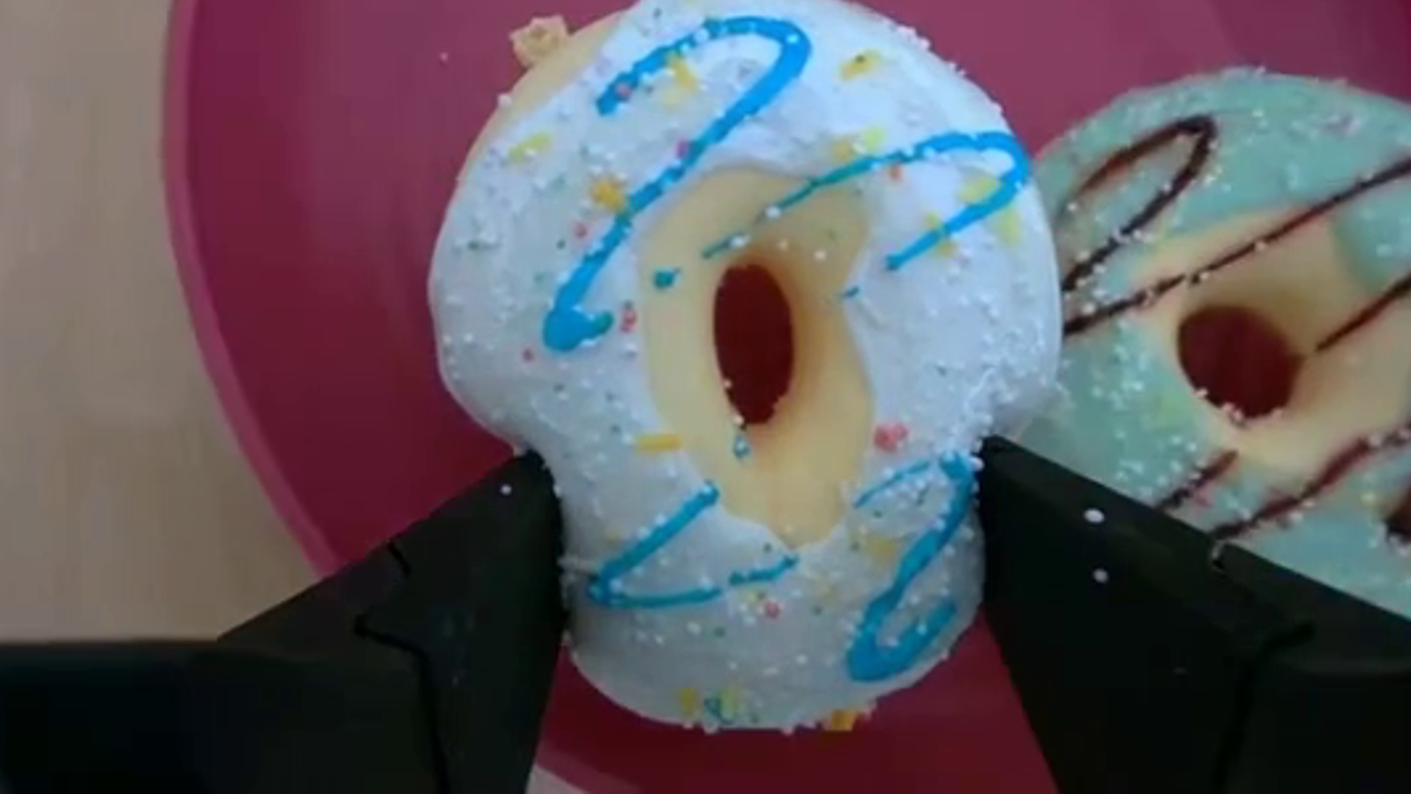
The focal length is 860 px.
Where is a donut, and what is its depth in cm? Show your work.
Pixel: (739, 144)
Edge pixels: (611, 698), (850, 5)
Size in the image = √((850 - 611)² + (698 - 5)²) = 733 px
Real size ≈ 7.5 cm
Depth = focal length × real size / size in the image = 860 × 7.5 / 733 = 8.8 cm
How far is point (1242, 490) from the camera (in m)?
0.102
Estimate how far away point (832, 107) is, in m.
0.083
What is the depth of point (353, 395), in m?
0.111
